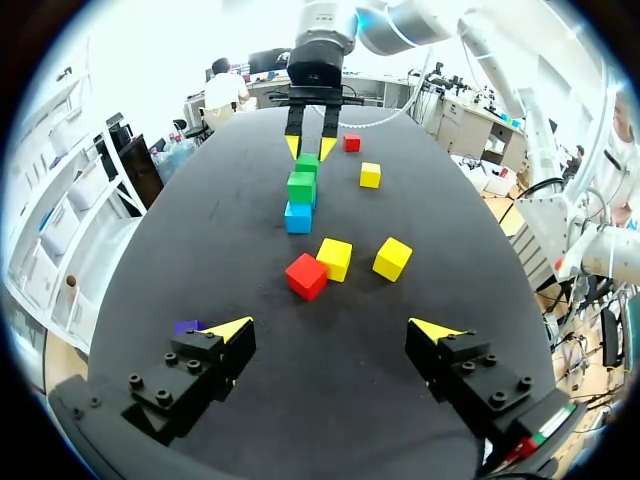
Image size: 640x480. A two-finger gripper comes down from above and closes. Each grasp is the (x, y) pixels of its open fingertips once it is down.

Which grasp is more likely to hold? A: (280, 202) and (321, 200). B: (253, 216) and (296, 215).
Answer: A

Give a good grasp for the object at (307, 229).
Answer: [[280, 202], [321, 204]]

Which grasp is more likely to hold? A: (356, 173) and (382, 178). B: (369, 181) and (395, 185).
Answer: A

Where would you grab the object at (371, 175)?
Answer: [[354, 177], [384, 181]]

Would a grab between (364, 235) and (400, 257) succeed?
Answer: No

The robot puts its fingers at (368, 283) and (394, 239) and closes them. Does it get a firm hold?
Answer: Yes

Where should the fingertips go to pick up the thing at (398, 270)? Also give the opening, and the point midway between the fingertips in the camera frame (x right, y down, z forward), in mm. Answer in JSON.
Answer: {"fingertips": [[371, 253], [410, 275]], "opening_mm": 52, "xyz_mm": [69, 22, 231]}

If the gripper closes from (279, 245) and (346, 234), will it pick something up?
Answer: No

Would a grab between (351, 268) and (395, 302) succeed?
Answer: No

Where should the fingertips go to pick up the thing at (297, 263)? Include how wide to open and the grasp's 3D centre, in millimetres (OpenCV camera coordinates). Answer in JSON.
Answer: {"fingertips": [[282, 279], [357, 268]], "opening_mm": 82, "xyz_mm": [-10, 31, 222]}

